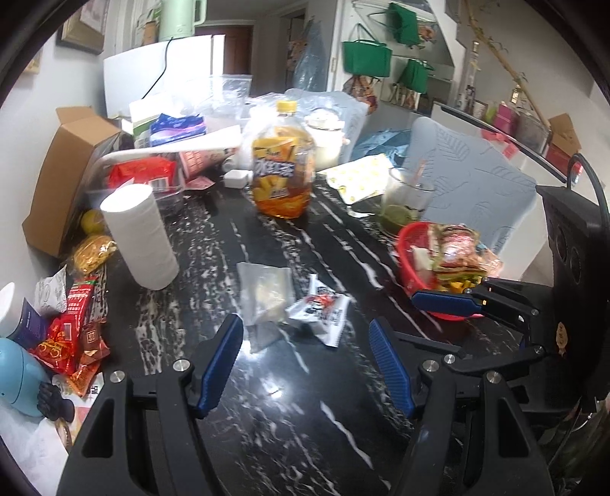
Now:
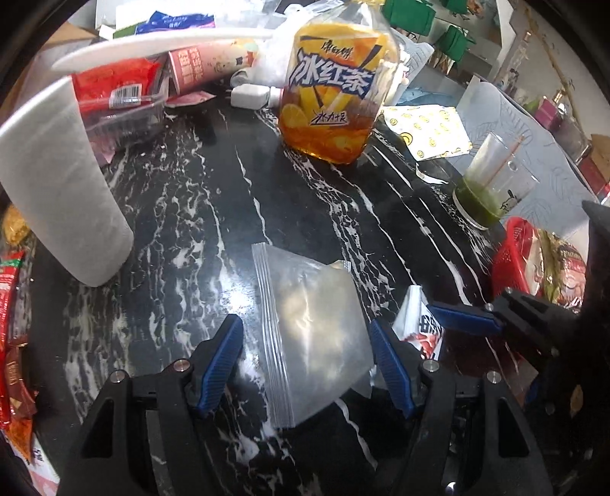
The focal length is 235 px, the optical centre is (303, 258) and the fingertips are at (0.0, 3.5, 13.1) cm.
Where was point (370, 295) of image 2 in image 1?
[302, 283]
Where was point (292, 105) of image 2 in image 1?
[257, 188]
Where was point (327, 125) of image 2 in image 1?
[278, 197]
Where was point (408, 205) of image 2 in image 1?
[336, 235]
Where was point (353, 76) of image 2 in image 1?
[284, 167]
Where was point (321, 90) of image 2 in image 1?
[270, 177]
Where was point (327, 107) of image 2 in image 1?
[276, 186]
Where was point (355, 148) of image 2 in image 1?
[297, 208]
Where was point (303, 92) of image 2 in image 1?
[261, 180]
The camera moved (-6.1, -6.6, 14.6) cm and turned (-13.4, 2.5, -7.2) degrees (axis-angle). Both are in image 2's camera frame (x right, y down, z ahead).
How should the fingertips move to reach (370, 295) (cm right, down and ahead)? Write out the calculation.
Match in image 1: (302, 283)
Lens distortion: small
With the camera's turn undone = (302, 283) rotated by (13.4, -2.5, 7.2) degrees = (292, 227)
Disparity in x = 292 − 370 = -78 px
Pixels from centre = 292 − 303 = -11 px
Depth = (focal length × move right − pixels from centre × move ahead) ÷ disparity = (235 × (-6.1) − (-11) × 14.6) ÷ (-78) = (-1433.5 − (-160.6)) ÷ (-78) = -1272.9 ÷ (-78) = 16.3 cm
Right of the camera ≈ 4.8 cm
Down from the camera ≈ 2.7 cm
Offset = (right, down, depth) − fingertips = (4.8, 2.7, 16.3) − (0.0, 3.5, 13.1) = (4.8, -0.8, 3.2) cm
Between the fingers? no
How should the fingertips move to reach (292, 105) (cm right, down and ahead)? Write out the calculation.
Match in image 1: (257, 188)
Lens distortion: too large to triangulate
Depth by eye ≈ 18.7 cm
Right of the camera ≈ -1.1 cm
Down from the camera ≈ -14.4 cm
Offset = (right, down, depth) − fingertips = (-1.1, -14.4, 18.7) − (0.0, 3.5, 13.1) = (-1.1, -17.9, 5.6) cm
Between the fingers? no
